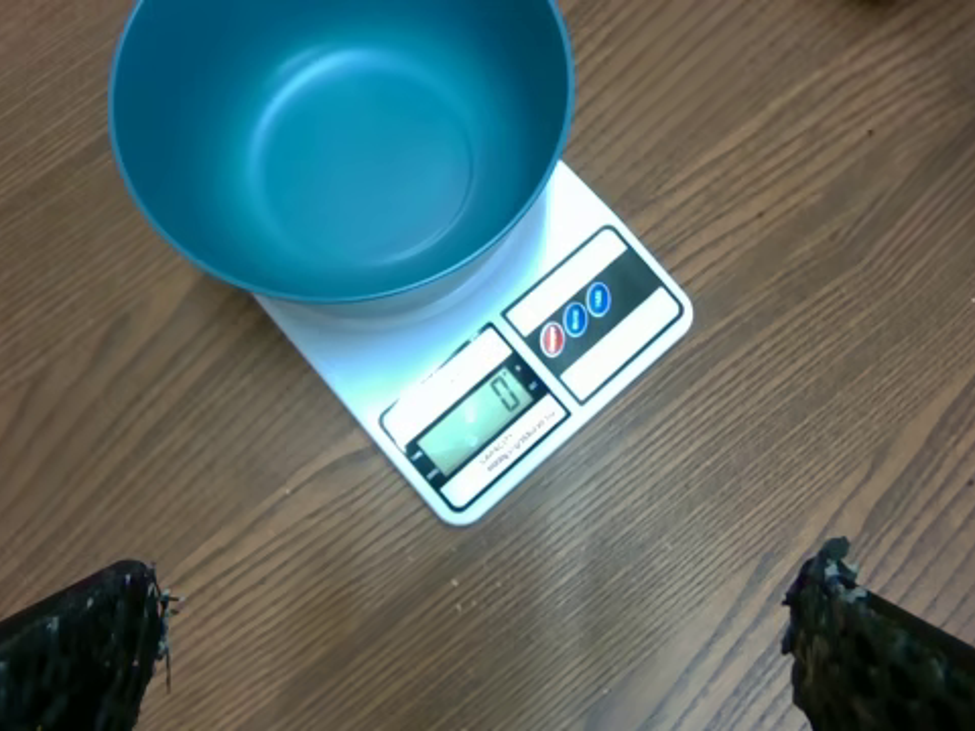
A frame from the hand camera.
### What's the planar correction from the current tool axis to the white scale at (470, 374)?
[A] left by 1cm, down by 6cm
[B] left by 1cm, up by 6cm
A

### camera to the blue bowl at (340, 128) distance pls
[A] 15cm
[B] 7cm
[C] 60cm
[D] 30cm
D

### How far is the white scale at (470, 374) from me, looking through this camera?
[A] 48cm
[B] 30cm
B

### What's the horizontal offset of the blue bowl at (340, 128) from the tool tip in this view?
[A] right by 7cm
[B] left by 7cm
B

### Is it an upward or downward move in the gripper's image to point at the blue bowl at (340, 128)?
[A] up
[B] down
A

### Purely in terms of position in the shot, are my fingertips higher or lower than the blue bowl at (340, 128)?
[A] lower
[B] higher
A

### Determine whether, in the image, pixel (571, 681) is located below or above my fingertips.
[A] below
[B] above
A

